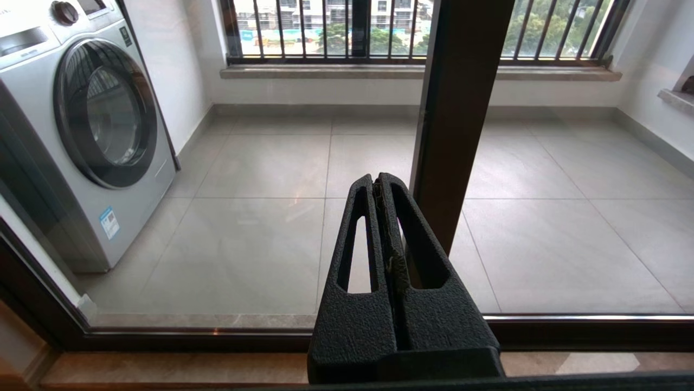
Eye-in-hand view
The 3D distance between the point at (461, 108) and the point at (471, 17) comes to 4.5 inches.
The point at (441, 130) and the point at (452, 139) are 0.9 inches apart.
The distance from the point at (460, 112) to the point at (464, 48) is 3.3 inches.
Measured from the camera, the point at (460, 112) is 18.5 inches away.
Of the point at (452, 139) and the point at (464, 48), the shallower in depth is the point at (464, 48).
